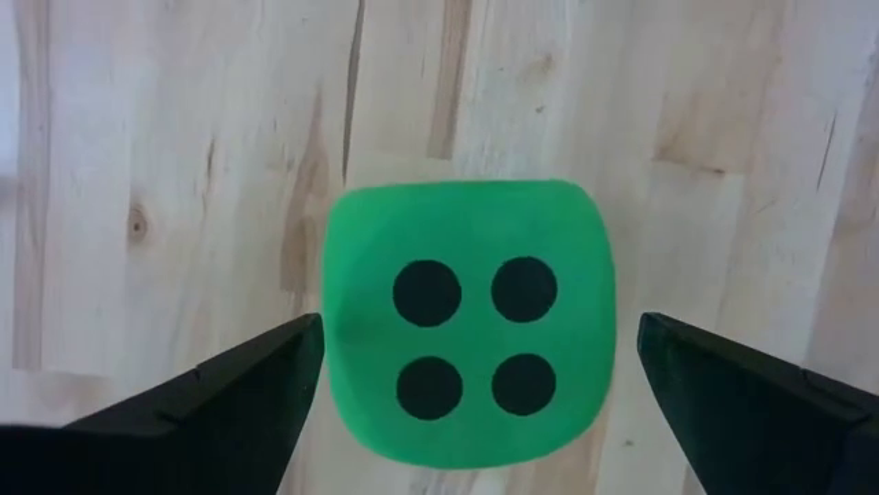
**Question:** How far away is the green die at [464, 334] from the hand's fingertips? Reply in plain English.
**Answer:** The distance separating the green die at [464, 334] from the fingertips is 0.2 in.

